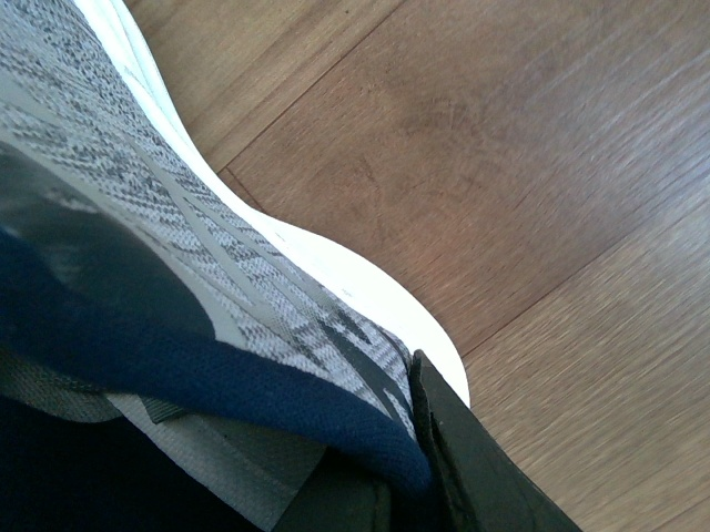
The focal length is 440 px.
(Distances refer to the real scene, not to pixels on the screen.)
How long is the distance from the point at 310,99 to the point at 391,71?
0.028 metres

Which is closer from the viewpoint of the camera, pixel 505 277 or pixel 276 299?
pixel 276 299

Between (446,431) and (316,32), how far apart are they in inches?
5.06

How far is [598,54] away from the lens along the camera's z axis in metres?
0.143

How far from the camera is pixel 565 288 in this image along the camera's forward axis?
15.6cm

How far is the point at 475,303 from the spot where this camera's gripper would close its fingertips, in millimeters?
67

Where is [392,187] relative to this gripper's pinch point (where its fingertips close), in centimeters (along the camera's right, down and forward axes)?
(0.4, -5.0, 5.0)

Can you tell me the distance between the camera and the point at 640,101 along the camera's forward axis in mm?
145

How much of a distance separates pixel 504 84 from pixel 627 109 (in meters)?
0.042

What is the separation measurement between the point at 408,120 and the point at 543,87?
4.5cm

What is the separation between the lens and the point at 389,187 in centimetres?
15.1

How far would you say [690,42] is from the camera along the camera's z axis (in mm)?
142

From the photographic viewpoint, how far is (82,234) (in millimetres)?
69

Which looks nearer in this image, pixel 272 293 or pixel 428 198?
pixel 272 293

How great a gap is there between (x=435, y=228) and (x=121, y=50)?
0.380 feet

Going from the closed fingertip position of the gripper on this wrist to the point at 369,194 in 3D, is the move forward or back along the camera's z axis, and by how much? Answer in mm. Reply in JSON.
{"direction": "forward", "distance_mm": 50}

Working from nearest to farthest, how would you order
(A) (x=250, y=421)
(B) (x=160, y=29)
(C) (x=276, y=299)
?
(A) (x=250, y=421) → (C) (x=276, y=299) → (B) (x=160, y=29)

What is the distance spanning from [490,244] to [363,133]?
58 millimetres

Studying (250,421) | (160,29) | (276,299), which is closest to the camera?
(250,421)

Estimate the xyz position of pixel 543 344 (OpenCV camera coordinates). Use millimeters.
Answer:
(68, 26, 160)

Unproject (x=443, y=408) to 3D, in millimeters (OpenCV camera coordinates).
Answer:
(15, 24, 77)

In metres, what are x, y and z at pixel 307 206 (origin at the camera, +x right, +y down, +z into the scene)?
(-0.016, -0.023, 0.154)

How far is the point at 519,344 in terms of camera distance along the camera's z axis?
16.0 centimetres

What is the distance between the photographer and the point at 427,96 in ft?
0.478

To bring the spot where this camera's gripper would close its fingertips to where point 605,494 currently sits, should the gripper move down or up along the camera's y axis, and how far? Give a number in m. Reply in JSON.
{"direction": "down", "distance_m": 0.065}

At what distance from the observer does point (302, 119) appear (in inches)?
5.82
